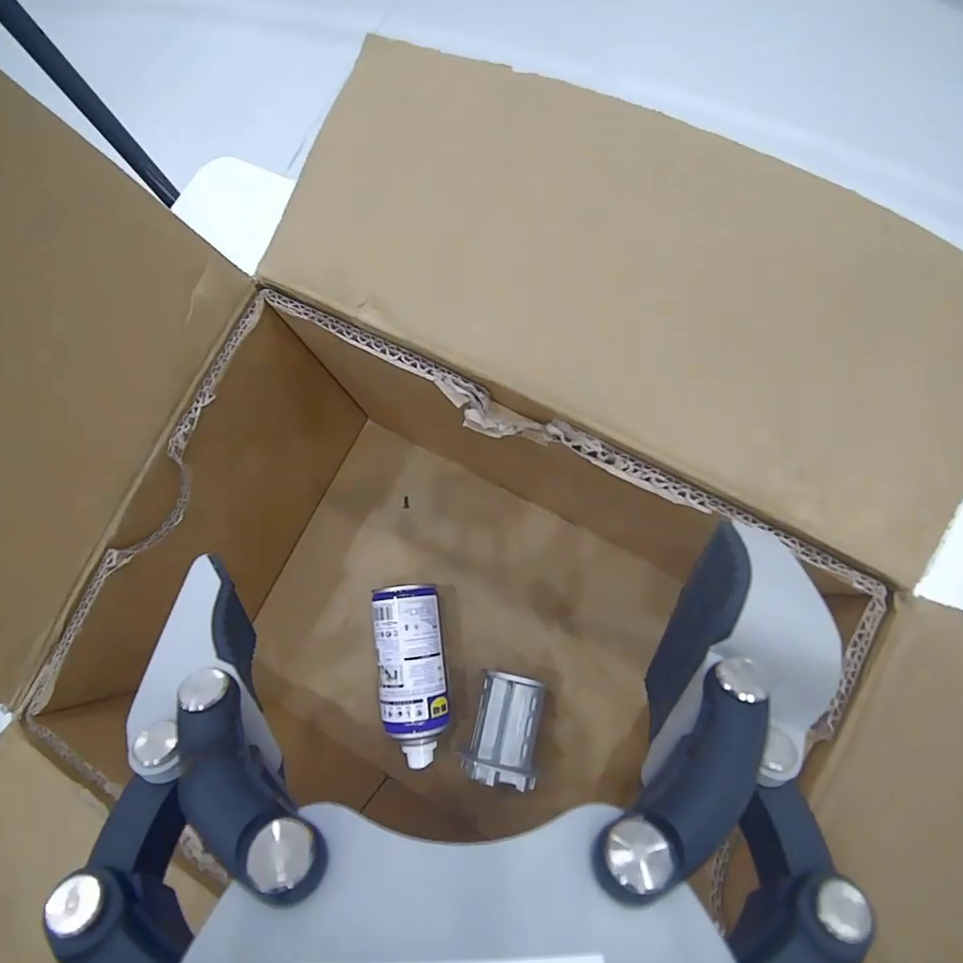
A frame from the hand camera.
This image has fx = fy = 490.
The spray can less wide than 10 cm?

yes

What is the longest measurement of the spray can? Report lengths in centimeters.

I'd put the spray can at 11.4 cm.

